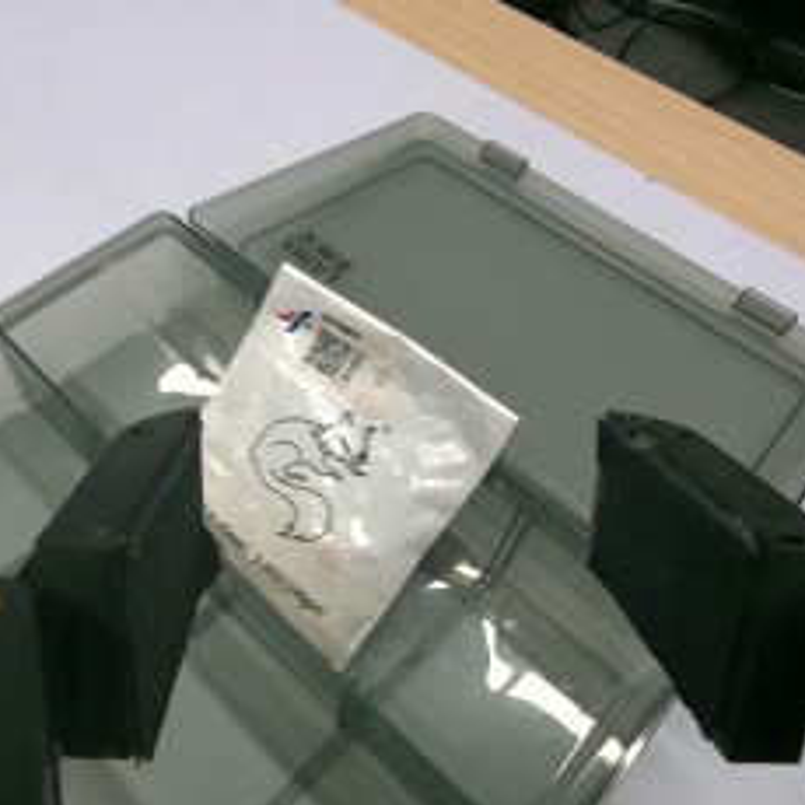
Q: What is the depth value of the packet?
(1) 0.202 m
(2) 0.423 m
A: 1
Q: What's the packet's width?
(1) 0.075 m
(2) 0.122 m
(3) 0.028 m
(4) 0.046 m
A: 1
